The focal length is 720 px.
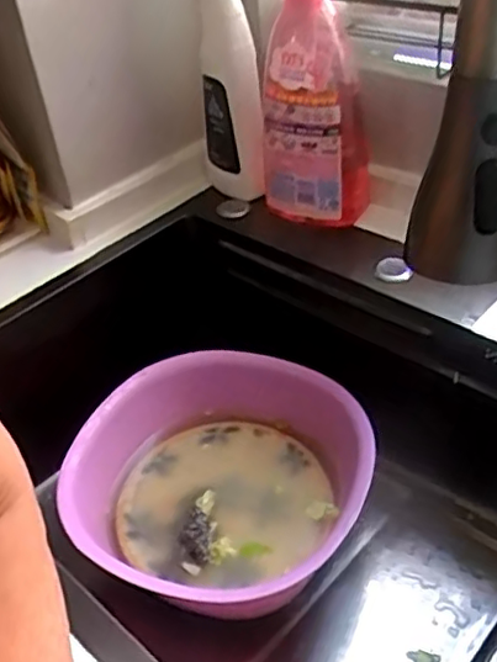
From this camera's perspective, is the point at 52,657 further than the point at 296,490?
No

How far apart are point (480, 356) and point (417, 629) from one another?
0.232 m

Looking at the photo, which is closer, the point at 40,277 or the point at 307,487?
the point at 307,487

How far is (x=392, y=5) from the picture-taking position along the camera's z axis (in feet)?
1.900

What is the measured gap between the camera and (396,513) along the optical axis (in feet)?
2.210

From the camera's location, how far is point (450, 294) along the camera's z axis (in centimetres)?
59.6

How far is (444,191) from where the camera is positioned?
1.073 ft

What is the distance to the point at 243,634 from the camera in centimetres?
61.6

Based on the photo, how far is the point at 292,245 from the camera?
70.7cm

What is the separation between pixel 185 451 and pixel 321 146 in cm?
30.8

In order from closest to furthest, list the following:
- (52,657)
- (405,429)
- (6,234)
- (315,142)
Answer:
(52,657) < (315,142) < (405,429) < (6,234)

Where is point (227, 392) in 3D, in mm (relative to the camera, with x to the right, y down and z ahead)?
(-21, 60, 698)

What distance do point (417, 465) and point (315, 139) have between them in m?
0.316

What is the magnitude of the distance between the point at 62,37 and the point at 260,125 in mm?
331

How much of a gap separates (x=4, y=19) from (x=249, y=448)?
0.440m

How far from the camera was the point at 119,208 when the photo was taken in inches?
33.43

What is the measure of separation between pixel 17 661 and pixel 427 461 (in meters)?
0.468

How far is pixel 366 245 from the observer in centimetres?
66.5

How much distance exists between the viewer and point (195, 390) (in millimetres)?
702

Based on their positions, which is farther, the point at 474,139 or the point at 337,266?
the point at 337,266

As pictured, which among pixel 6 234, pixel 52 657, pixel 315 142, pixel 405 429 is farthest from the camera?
pixel 6 234

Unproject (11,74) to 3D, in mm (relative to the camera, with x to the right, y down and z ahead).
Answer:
(-216, -234, 645)

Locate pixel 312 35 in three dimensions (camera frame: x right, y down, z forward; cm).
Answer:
(5.2, -24.1, 58.4)
